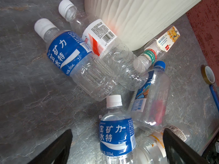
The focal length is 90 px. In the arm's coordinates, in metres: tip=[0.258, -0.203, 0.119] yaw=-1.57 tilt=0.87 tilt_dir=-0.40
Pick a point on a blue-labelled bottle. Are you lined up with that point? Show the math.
Blue-labelled bottle: at (117, 137)
Where the gripper would land if lowered vertically: (97, 126)
Offset right in the picture ~ 0.025 m
Offset up in the picture ~ -0.014 m
Picture right, in the arm's axes = (cos(yaw), sin(yaw)) = (cos(-1.57), sin(-1.57)) = (0.001, -1.000)
Picture up, in the arm's axes = (-sin(yaw), cos(yaw)) = (1.000, 0.001)
Move = offset right * picture right + offset up * picture up = 0.025 * (0.001, -1.000) + (-0.014) * (1.000, 0.001) = (-0.014, -0.025) m
Target = tip + move = (0.258, -0.203) + (-0.014, -0.025) = (0.244, -0.228) m
Distance to move = sqrt((-0.014)**2 + (-0.025)**2) = 0.029 m
Lined up (within 0.02 m)? 0.029 >= 0.02, so no
